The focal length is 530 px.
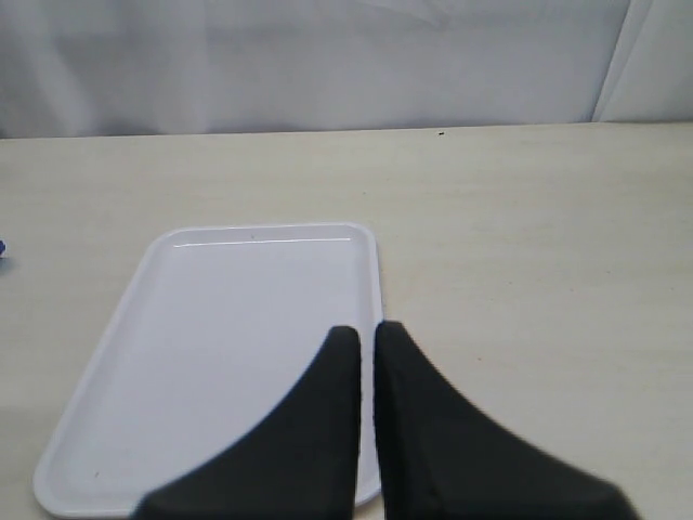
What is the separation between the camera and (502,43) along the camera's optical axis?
0.58 meters

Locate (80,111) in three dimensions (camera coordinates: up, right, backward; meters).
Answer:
(0.160, -0.329, -0.670)

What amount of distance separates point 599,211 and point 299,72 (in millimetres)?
352

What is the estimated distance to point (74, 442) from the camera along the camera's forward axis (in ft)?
0.99

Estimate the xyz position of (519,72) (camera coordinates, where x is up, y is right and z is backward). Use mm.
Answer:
(188, 195, -602)

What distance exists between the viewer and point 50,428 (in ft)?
1.03

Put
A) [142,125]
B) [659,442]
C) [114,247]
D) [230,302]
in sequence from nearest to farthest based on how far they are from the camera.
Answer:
[659,442] < [230,302] < [114,247] < [142,125]

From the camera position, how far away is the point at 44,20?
0.60 metres

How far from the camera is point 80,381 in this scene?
12.94 inches

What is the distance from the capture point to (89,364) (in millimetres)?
340

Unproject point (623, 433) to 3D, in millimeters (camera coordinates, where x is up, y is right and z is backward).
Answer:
(-105, 151, -293)

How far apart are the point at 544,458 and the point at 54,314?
1.346 ft

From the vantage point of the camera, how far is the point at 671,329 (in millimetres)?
355

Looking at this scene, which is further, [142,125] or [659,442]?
[142,125]

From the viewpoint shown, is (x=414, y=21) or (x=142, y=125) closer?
(x=414, y=21)

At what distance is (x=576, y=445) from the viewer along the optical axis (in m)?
0.29

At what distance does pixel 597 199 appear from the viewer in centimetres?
49.4

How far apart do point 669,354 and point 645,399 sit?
0.148ft

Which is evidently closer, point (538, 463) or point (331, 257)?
point (538, 463)

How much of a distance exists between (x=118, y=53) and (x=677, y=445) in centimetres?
63.5

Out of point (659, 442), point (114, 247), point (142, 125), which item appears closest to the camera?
point (659, 442)

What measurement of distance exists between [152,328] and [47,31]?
1.403 feet

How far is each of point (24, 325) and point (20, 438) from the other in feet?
0.34
